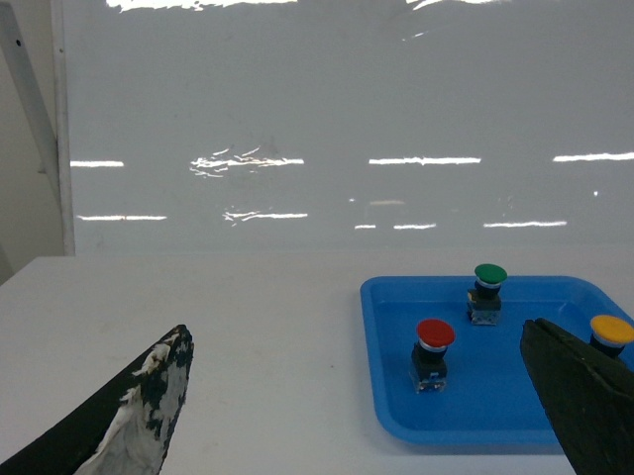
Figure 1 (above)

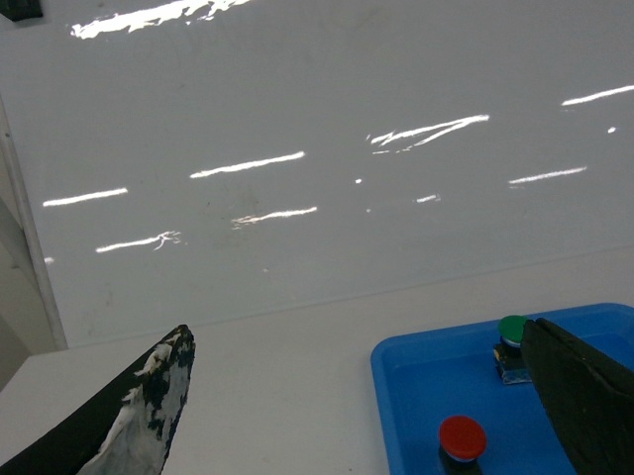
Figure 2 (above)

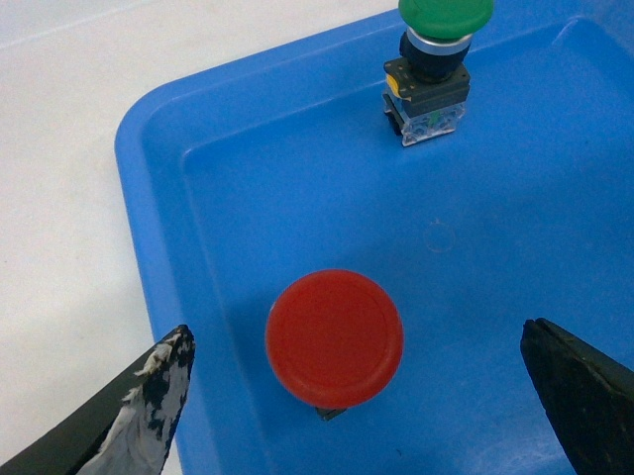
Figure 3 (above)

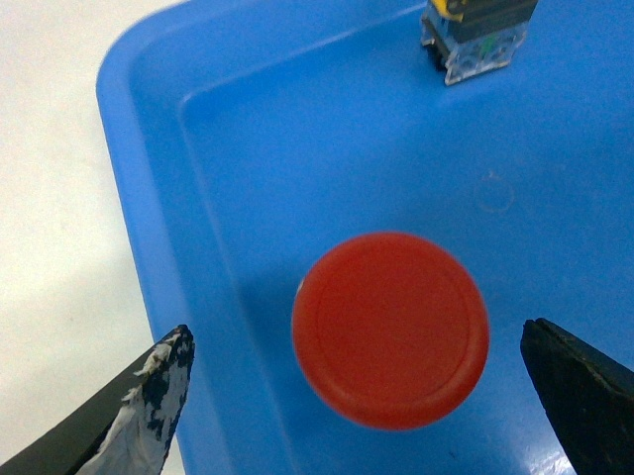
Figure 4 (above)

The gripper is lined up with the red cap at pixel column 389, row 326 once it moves 0.4 cm to the right and 1.6 cm up.
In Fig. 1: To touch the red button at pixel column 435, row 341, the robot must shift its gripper 9.8 cm to the right, 21.0 cm down and 20.9 cm forward.
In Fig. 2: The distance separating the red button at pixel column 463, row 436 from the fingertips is 29.1 cm.
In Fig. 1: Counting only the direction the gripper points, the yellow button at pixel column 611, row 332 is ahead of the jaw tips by 22.2 cm.
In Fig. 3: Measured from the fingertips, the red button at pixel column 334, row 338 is 1.2 cm away.
